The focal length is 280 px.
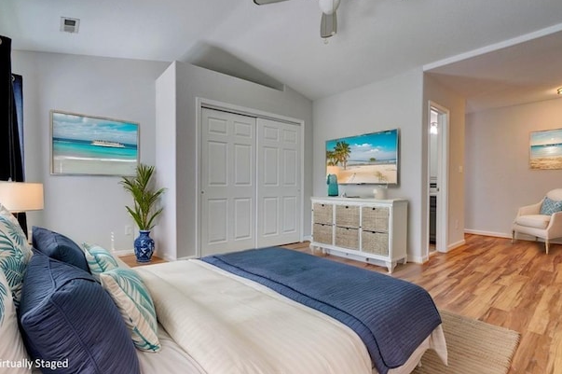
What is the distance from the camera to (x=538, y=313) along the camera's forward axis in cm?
222

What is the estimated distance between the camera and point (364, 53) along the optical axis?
139 inches

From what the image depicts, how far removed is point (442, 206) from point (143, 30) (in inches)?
180

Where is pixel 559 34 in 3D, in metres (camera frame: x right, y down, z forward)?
(2.75, -1.50, 2.77)

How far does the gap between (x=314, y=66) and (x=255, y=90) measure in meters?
0.94

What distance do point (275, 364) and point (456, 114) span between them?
489 centimetres

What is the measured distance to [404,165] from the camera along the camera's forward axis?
383 centimetres

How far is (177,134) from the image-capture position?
354cm

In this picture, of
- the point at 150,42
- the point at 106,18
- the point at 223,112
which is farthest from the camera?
the point at 223,112

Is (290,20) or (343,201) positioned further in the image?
(343,201)

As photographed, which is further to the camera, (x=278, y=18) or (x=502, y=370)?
(x=278, y=18)

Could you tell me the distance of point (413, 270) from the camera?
3.35 meters

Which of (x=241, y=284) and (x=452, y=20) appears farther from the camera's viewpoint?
(x=452, y=20)

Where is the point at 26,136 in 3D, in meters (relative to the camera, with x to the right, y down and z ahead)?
(-2.87, -0.57, 3.19)

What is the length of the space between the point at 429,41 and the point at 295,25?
1510 mm

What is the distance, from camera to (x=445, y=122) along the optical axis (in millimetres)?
4252

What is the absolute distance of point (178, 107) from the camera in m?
3.54

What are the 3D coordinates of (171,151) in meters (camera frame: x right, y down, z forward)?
(-1.39, -0.45, 3.59)

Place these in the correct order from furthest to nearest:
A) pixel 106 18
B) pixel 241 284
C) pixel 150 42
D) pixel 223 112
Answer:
pixel 223 112 > pixel 150 42 > pixel 106 18 > pixel 241 284

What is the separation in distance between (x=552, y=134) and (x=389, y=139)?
10.5 ft

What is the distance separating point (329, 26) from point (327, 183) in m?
2.54

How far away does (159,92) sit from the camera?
389 cm

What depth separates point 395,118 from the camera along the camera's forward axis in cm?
392
